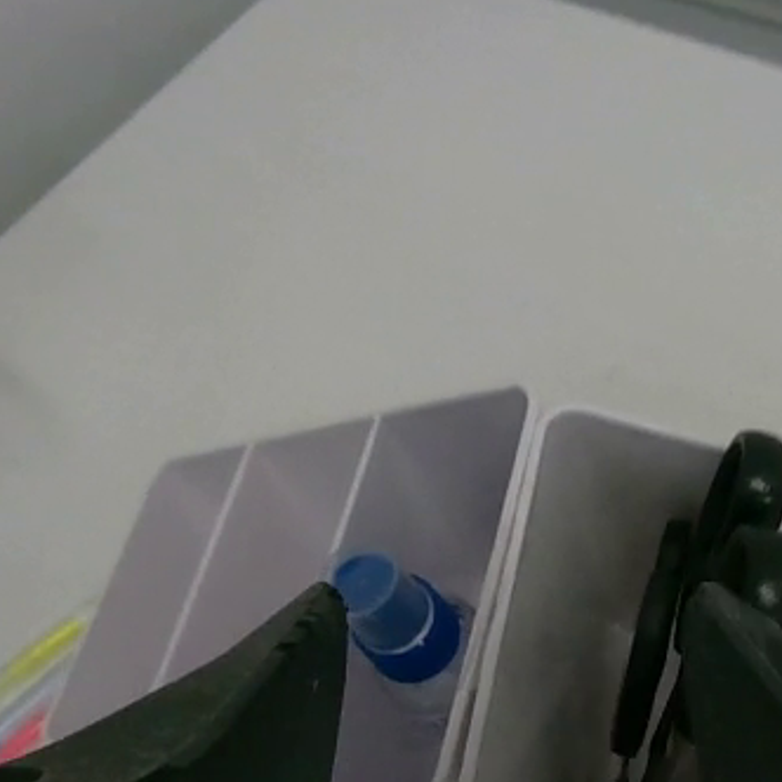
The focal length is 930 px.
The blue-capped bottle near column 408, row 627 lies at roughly 20.6 cm from the camera.
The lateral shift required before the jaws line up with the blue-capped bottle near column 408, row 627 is 2.4 cm left.
